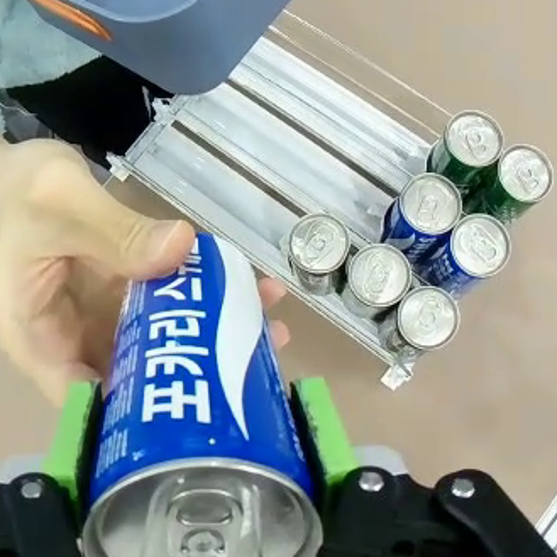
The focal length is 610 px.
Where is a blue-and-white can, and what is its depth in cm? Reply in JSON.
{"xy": [474, 253], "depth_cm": 45.5}
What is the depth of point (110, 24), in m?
0.328
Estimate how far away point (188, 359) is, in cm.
13.5
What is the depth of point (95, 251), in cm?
20.6
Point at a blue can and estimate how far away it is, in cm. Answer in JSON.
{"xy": [422, 215], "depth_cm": 47.1}
